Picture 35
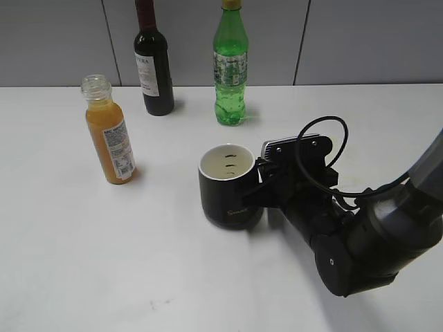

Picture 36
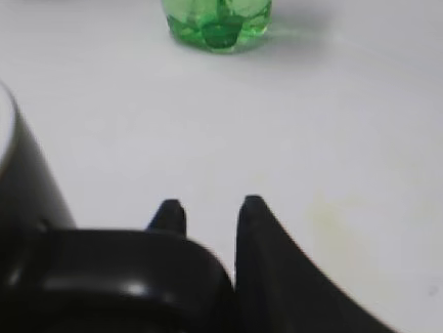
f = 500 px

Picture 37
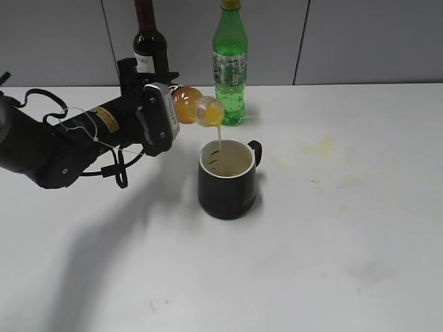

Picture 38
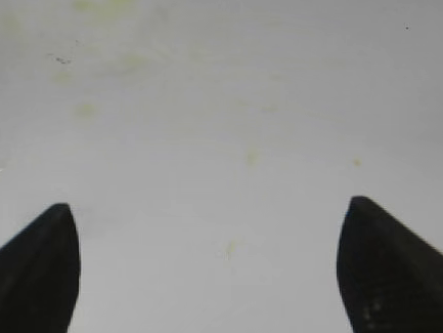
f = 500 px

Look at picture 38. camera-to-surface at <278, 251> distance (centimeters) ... 34.2
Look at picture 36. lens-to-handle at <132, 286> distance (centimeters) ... 6.8
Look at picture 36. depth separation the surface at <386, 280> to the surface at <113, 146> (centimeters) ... 4.8
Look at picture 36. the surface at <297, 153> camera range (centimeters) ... 20.6
